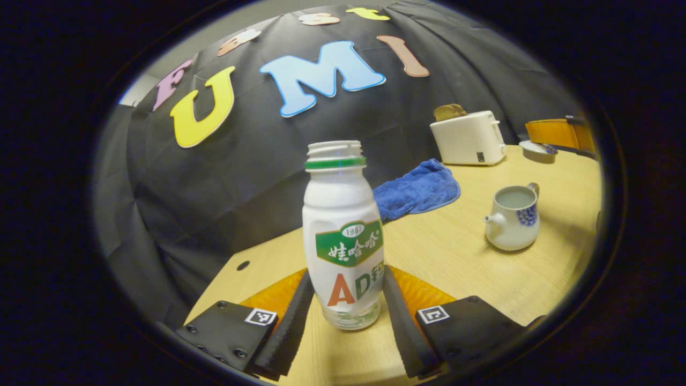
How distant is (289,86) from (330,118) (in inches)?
6.95

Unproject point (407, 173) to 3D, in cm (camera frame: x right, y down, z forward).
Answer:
(21.3, -7.8, 52.4)

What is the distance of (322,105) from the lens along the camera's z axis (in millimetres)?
415

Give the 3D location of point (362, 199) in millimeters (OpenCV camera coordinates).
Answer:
(11, 3, 91)

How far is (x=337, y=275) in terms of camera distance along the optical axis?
9.1 centimetres

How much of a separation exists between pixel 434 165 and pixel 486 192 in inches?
6.59

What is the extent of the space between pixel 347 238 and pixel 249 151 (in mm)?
474

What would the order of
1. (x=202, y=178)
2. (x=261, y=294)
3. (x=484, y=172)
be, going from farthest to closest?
(x=202, y=178) → (x=484, y=172) → (x=261, y=294)

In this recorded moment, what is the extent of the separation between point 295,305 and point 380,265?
0.06m

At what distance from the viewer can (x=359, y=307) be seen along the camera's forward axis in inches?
3.90

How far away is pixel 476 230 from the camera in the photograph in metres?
0.21

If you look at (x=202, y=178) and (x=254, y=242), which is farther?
(x=254, y=242)

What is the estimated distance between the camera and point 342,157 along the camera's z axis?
8.7 cm

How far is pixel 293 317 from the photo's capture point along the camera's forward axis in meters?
0.07

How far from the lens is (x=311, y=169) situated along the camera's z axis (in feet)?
0.30

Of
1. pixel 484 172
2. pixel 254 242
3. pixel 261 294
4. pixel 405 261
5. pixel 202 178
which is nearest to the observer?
pixel 261 294

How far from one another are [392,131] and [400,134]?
0.03m

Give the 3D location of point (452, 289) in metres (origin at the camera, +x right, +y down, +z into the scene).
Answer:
(0.134, 0.130, 0.141)

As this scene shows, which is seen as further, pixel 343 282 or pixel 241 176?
pixel 241 176

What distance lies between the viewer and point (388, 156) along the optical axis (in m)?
0.49

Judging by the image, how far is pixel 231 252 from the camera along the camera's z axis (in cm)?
54.6

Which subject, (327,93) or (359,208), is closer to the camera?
(359,208)

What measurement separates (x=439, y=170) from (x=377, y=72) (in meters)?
0.39
